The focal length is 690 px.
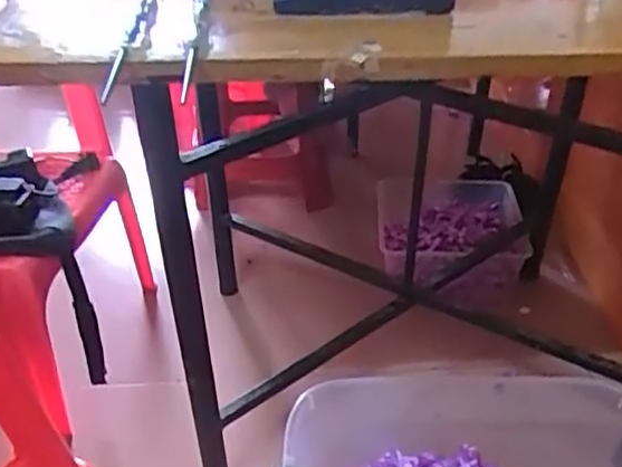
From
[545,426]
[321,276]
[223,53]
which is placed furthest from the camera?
[321,276]

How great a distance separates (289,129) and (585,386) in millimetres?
634

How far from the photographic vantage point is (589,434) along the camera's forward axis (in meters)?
1.05

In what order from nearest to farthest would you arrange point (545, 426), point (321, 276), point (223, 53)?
point (223, 53), point (545, 426), point (321, 276)

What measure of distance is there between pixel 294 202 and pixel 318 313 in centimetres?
29.4

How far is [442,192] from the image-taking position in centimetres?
155.7

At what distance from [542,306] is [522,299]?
0.140 ft

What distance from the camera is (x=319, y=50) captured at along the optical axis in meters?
0.53

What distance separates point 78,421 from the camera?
112.4 centimetres

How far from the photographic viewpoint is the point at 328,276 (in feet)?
4.77

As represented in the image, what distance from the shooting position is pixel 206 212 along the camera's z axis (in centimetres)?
167.9

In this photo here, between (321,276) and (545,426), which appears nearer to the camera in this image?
(545,426)

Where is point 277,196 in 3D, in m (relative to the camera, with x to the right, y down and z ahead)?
(-0.080, -0.086, 1.710)

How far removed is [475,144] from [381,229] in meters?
0.42

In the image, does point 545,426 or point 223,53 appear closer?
point 223,53

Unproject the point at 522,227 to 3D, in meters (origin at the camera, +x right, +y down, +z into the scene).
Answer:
(0.403, -0.009, 1.302)

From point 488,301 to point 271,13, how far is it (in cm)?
90.2

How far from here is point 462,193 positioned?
1507mm

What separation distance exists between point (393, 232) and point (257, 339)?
0.39 m

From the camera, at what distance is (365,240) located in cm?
160.5

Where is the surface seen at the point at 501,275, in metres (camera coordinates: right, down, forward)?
(0.375, 0.084, 1.331)

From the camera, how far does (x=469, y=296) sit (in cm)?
134.6
